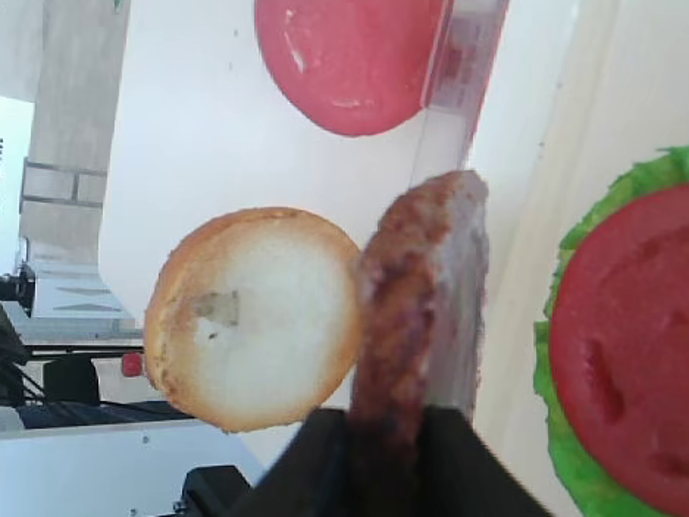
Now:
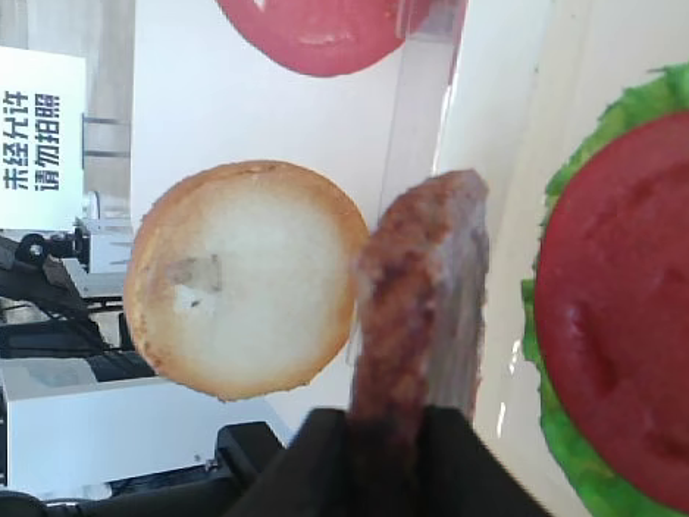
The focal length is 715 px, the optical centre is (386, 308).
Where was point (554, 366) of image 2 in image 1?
[566, 397]
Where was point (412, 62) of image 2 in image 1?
[430, 128]
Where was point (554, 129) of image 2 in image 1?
[557, 196]
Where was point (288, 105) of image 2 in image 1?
[287, 161]
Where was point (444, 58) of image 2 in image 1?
[456, 126]
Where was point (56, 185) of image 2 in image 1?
out of view
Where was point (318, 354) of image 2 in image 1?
[316, 392]
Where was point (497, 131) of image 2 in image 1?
[505, 194]
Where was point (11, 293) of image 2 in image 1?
out of view
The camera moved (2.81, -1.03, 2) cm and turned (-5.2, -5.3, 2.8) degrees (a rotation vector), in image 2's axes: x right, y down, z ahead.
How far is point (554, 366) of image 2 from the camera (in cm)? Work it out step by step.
Same point in image 1: (566, 397)
Lens distortion: small
With the camera's turn undone = (566, 397) rotated by (5.2, 5.3, -2.8) degrees = (639, 323)
Parallax in x = 639 − 554 = 85 px
Pixels from centre = 639 − 386 = 253 px
Depth = (focal length × move right − pixels from centre × move ahead) / parallax = (715 × 2.81 − 253 × 2) / 85 = (2009.15 − 506) / 85 = 1503.15 / 85 = 17.7 cm
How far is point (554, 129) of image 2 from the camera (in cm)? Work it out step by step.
Same point in image 1: (557, 196)
Lens distortion: small
With the camera's turn undone = (557, 196) rotated by (5.2, 5.3, -2.8) degrees = (625, 114)
Parallax in x = 625 − 554 = 71 px
Pixels from centre = 625 − 386 = 239 px
Depth = (focal length × move right − pixels from centre × move ahead) / parallax = (715 × 2.81 − 239 × 2) / 71 = (2009.15 − 478) / 71 = 1531.15 / 71 = 21.6 cm
